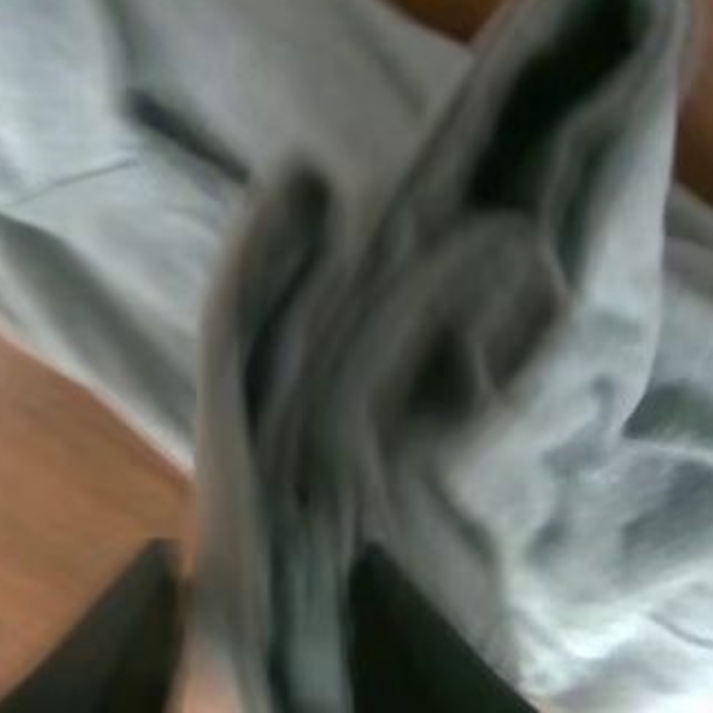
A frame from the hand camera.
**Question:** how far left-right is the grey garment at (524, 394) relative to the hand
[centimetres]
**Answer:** Right by 6.0 centimetres

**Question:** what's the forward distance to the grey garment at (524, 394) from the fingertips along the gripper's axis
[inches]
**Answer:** 2.8 inches

